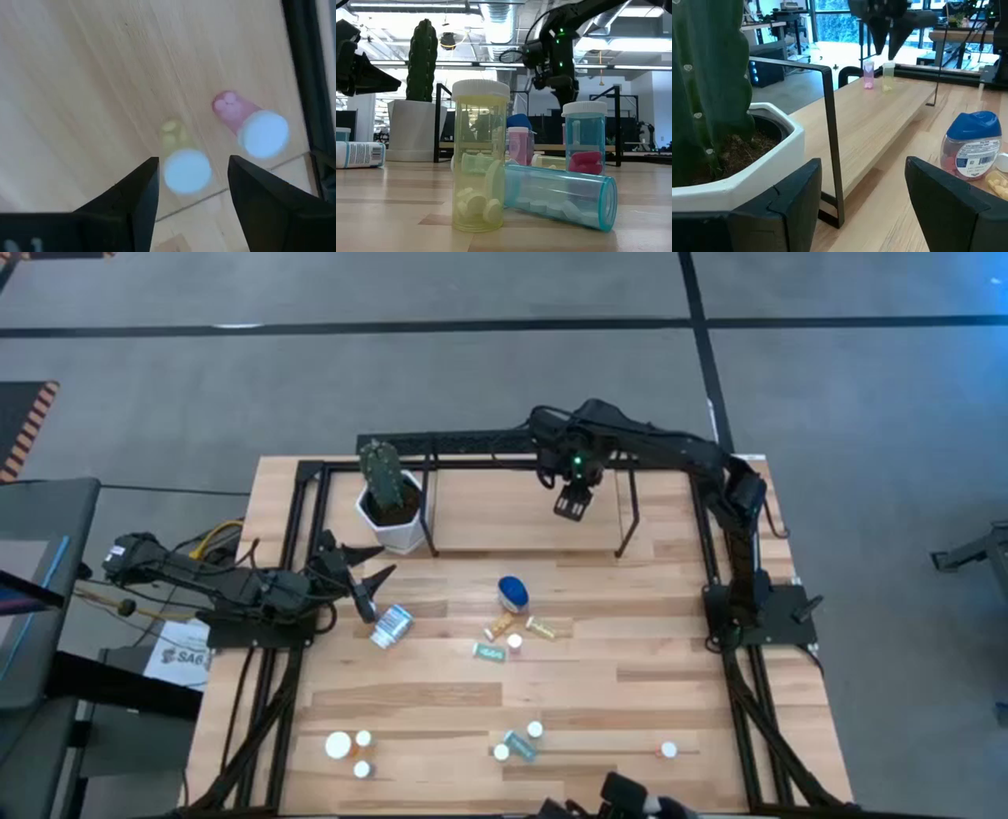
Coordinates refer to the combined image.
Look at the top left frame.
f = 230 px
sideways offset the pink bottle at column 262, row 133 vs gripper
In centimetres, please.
3.8 cm right
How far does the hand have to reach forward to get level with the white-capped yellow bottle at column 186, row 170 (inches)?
0.4 in
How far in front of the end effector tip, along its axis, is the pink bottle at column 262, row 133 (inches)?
0.6 in
